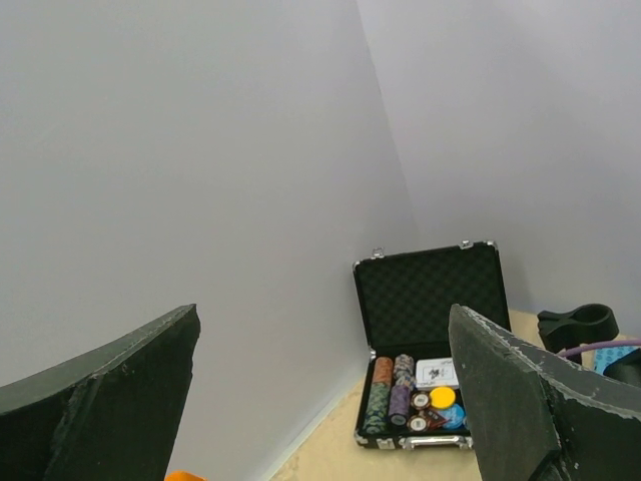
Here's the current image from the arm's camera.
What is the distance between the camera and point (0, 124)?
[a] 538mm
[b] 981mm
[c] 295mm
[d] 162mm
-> [a]
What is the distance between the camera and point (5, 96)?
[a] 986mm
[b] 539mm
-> [b]
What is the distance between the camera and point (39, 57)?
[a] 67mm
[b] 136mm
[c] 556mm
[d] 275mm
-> [c]
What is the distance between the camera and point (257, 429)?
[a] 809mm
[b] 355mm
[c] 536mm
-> [a]
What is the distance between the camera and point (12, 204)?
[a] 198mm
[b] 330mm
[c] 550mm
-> [c]
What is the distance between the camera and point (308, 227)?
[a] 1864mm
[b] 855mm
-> [b]
